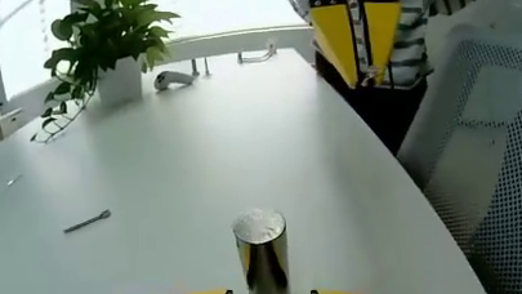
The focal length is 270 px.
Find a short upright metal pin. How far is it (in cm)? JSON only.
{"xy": [264, 266], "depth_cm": 9.9}
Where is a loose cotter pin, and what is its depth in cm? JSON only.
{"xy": [87, 222], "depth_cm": 20.9}
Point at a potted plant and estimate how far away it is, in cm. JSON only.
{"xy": [106, 39], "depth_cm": 56.2}
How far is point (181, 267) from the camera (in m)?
0.16
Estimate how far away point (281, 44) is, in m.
2.13
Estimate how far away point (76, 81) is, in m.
0.55
